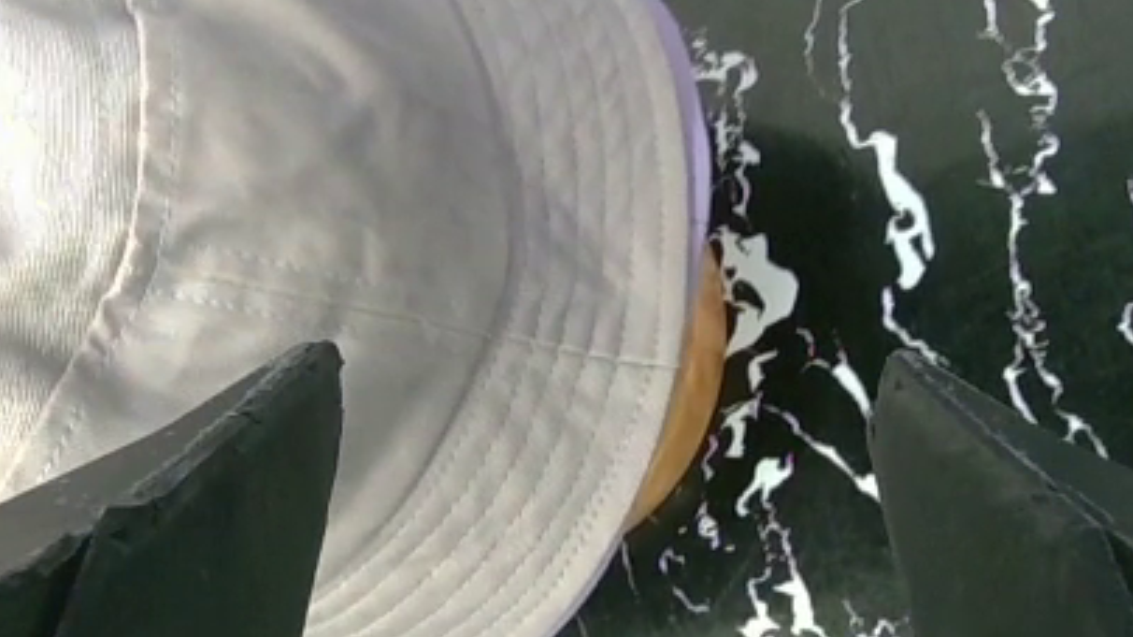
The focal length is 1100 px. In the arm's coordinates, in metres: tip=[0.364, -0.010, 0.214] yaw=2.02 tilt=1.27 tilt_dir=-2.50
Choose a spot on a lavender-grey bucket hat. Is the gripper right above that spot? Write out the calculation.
Lavender-grey bucket hat: pixel (178, 251)
Going straight down, the gripper lands at: (977, 506)
Error right in the image ≈ -0.082 m
Error up in the image ≈ 0.031 m
Image right, in the arm's axes = (cos(yaw), sin(yaw)) = (cos(2.02), sin(2.02)) = (-0.434, 0.901)
Image up, in the arm's axes = (-sin(yaw), cos(yaw)) = (-0.901, -0.434)
Move = error right × image right + error up × image up = -0.082 × (-0.434, 0.901) + 0.031 × (-0.901, -0.434) = (0.008, -0.087) m
Target = tip + move = (0.364, -0.010) + (0.008, -0.087) = (0.372, -0.097) m
Length of the move = √(0.008² + (-0.087)²) = 0.087 m
Lined up (within 0.02 m)? 0.087 ≥ 0.02, so no
